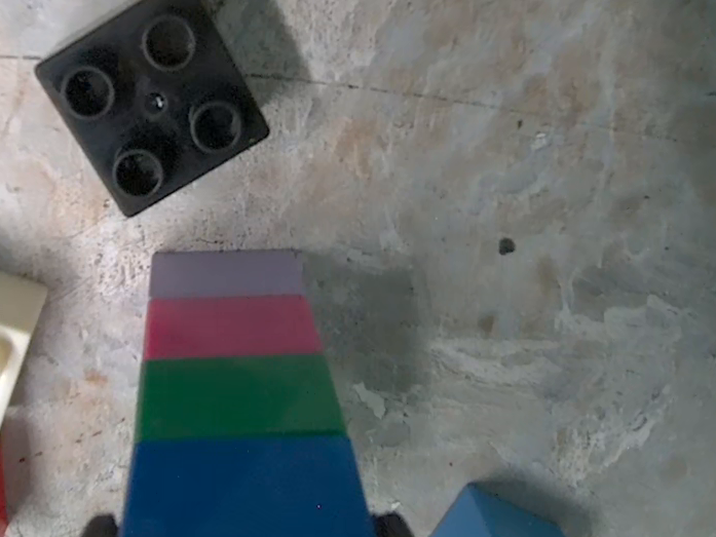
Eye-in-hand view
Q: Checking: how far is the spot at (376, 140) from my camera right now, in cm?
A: 15.0
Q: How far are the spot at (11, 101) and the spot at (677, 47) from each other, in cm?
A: 14.0
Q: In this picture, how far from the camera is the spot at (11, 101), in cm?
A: 12.6
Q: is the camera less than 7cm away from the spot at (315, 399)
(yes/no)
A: No
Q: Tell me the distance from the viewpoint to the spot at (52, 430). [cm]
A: 16.1
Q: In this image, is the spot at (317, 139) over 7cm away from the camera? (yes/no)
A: Yes
